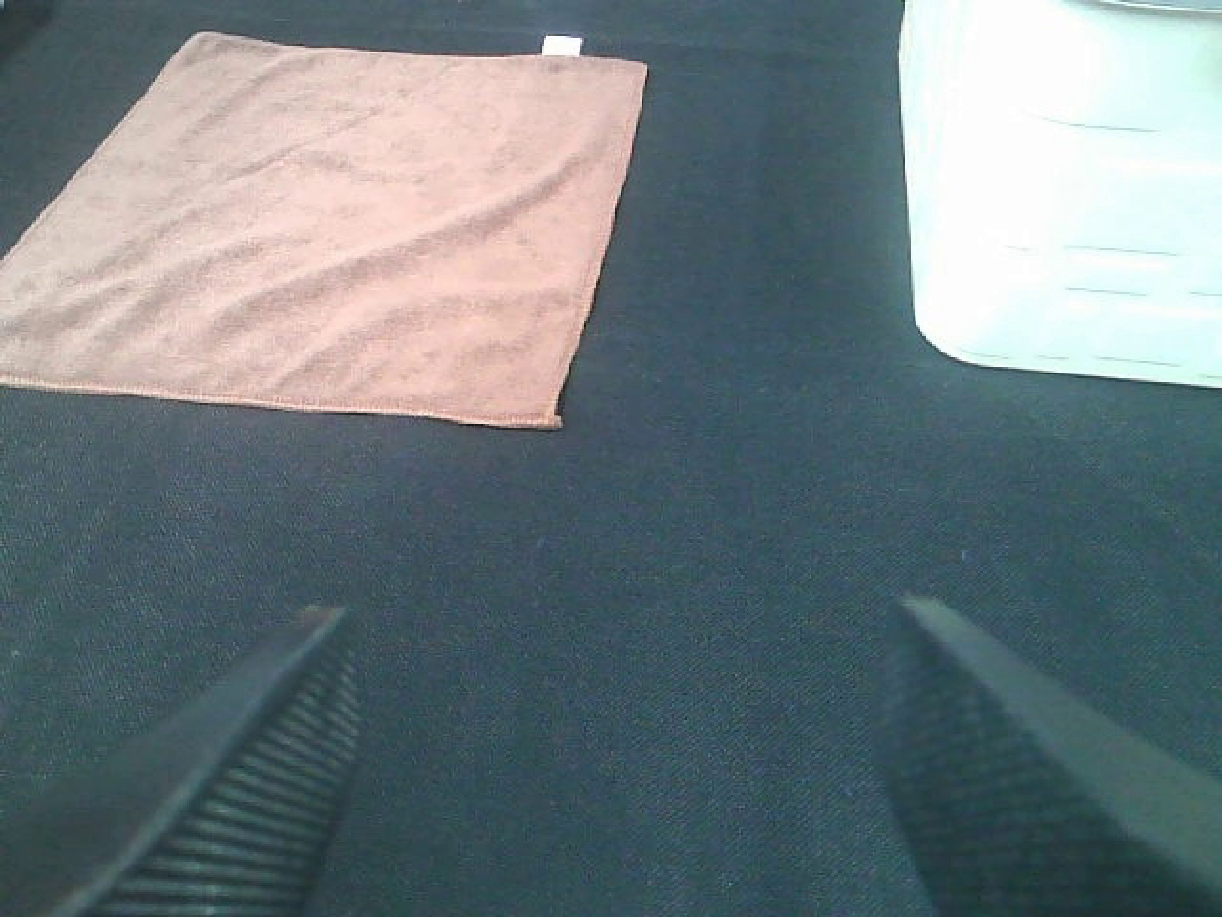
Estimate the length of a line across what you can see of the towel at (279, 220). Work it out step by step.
Physical size ≈ 32.8 cm
Edges: (51, 202), (605, 246)
Apparent size = √((605 − 51)² + (246 − 202)²) = 556 px
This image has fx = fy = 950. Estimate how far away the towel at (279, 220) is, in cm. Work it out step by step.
Distance from the camera = focal length × physical size ÷ apparent size = 950 × 32.8 ÷ 556 = 56.0 cm
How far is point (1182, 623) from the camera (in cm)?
38.5
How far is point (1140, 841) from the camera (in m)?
0.068
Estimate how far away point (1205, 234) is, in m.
0.389
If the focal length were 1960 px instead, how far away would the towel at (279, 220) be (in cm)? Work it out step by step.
Distance from the camera = focal length × physical size ÷ apparent size = 1960 × 32.8 ÷ 556 = 115.6 cm
